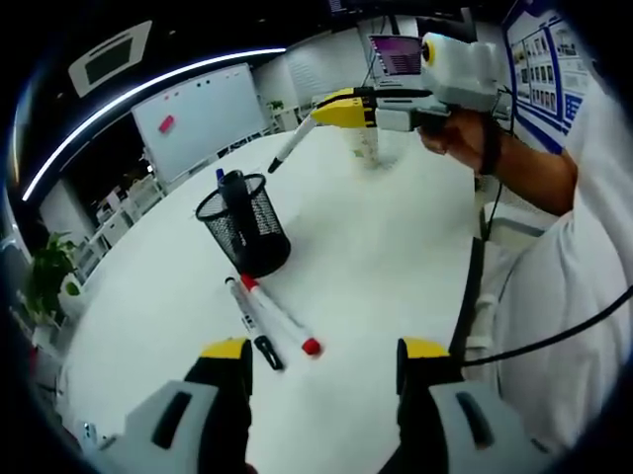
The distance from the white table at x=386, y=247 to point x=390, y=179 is 168 mm.
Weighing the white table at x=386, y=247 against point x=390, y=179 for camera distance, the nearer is the white table at x=386, y=247.
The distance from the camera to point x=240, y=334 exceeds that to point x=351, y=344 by 31 mm.
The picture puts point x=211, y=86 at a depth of 943 mm.
